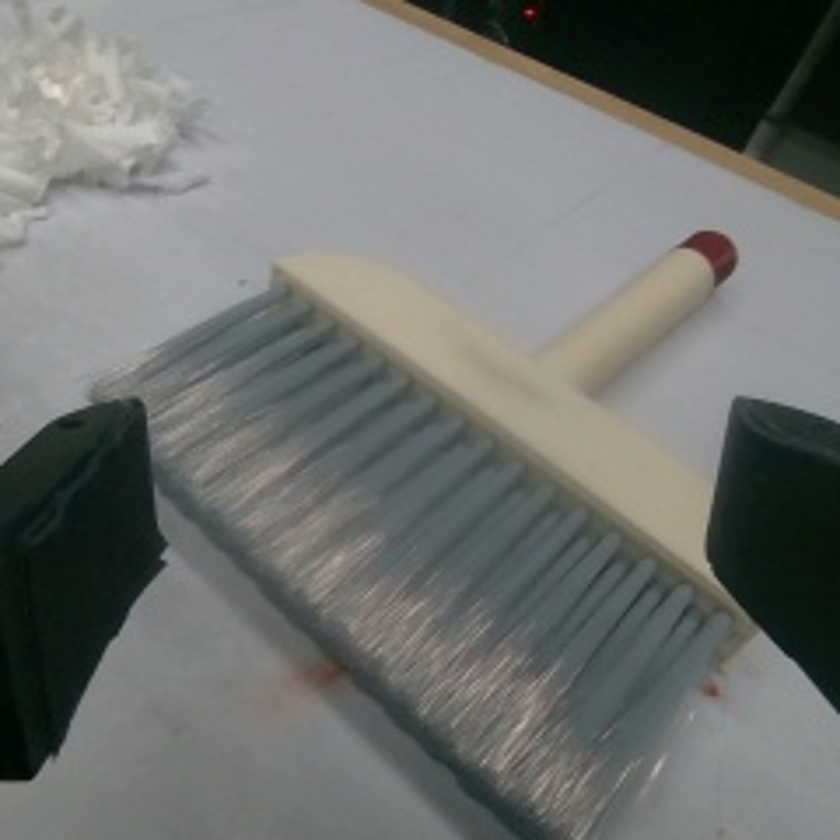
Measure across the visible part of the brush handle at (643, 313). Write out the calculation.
True size ≈ 2.1 cm
Edges: (624, 289), (661, 335)
Size in pixels = sqrt((661 - 624)^2 + (335 - 289)^2) = 59 px
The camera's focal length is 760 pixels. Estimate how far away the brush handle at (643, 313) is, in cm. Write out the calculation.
Depth = focal length * true size / size in pixels = 760 * 2.1 / 59 = 27.1 cm
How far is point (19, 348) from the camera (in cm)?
20.8
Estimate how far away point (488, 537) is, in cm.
17.8
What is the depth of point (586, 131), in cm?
41.4
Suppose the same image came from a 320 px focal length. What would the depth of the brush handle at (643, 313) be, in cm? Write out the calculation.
Depth = focal length * true size / size in pixels = 320 * 2.1 / 59 = 11.4 cm
